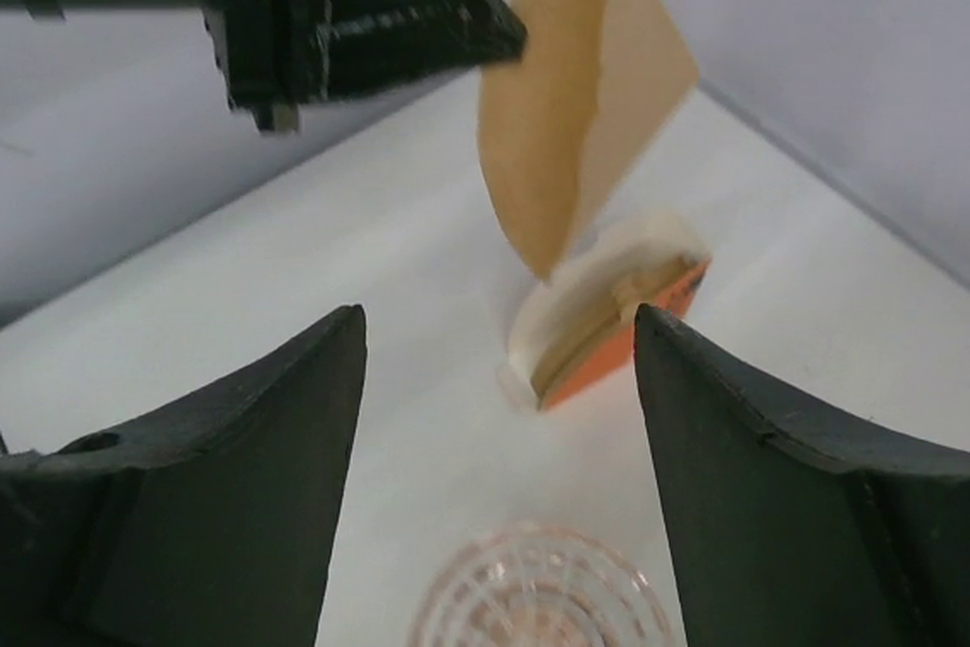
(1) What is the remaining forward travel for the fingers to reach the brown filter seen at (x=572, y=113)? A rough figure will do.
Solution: About 95 millimetres
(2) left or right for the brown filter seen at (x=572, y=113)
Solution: Right
